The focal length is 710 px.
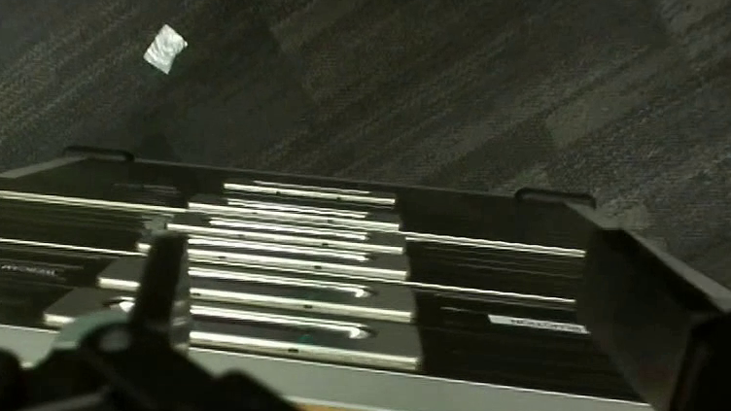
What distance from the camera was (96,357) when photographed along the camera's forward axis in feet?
0.347

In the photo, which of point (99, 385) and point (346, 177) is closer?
point (99, 385)

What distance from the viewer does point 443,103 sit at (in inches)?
47.86

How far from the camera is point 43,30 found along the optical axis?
1.221 meters

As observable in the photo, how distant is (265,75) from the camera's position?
3.997 feet

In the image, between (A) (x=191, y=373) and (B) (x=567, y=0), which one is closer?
(A) (x=191, y=373)

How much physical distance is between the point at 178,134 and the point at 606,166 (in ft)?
2.378

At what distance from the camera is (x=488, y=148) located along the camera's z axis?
4.024 feet

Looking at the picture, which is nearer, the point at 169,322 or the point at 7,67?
the point at 169,322

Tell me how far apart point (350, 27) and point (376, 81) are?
0.320ft

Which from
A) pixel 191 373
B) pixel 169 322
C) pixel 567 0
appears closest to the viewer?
pixel 191 373

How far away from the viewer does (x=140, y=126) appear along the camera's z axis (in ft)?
4.085

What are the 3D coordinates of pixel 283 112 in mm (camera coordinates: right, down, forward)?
(-143, -161, 1230)

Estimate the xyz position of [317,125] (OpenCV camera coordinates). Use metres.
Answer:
(-0.084, -0.137, 1.231)

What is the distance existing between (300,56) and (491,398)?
0.945 m

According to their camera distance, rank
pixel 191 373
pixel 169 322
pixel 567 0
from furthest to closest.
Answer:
pixel 567 0 → pixel 169 322 → pixel 191 373

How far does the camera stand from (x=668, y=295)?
0.137 meters

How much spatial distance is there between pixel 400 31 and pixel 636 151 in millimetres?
427

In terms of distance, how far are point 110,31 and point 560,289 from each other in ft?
3.134

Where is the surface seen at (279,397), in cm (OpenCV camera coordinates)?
(-1.1, 2.4, 8.8)

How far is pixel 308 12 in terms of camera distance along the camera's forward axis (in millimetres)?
1196

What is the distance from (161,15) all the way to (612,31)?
2.409ft

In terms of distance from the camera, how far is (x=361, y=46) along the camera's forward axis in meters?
1.203
